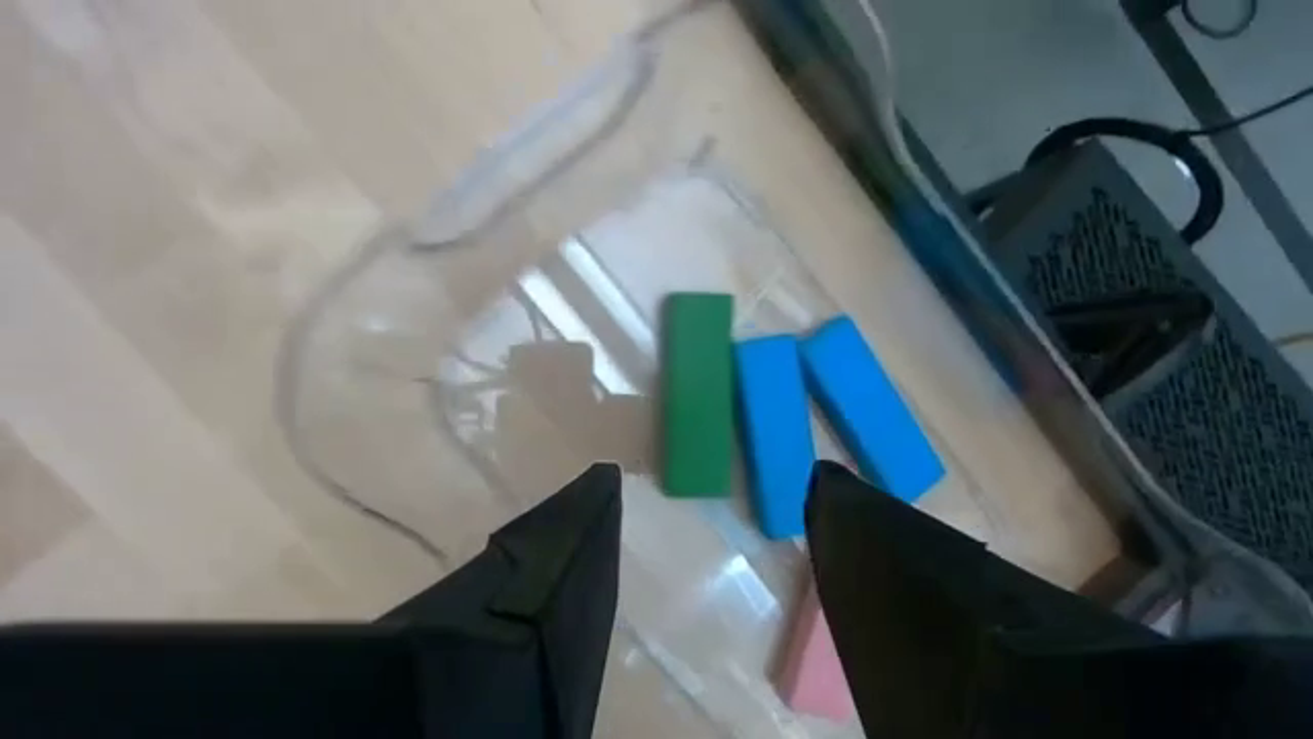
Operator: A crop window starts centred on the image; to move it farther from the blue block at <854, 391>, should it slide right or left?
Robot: Left
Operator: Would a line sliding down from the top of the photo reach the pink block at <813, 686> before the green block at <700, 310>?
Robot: No
